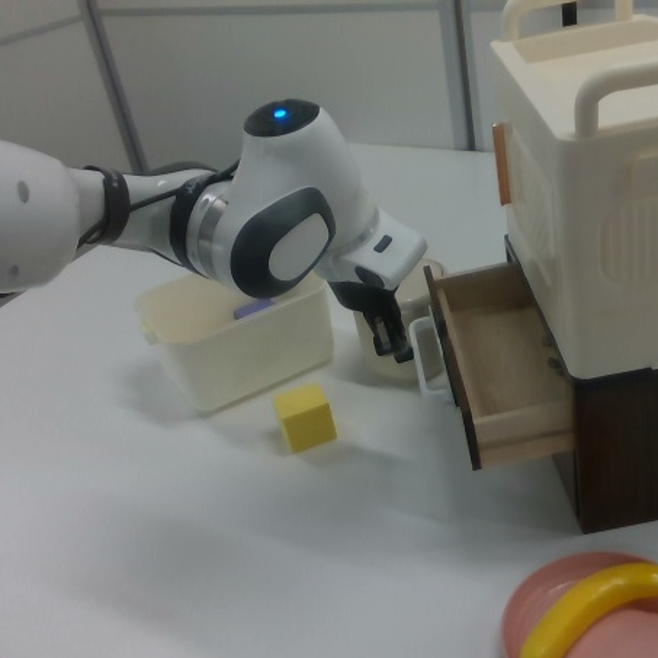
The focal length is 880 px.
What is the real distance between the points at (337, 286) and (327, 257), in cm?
5.4
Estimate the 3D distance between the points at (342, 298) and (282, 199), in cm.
17.7
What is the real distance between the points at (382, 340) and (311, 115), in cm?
26.6
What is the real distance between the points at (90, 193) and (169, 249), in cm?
9.7
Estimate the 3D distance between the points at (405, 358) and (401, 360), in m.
0.007
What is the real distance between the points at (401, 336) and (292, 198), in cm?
27.0
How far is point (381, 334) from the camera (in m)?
0.947
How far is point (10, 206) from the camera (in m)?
0.572
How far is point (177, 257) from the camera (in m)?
0.819
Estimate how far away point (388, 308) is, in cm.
96.4
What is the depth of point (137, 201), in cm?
78.5
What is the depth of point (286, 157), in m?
0.766
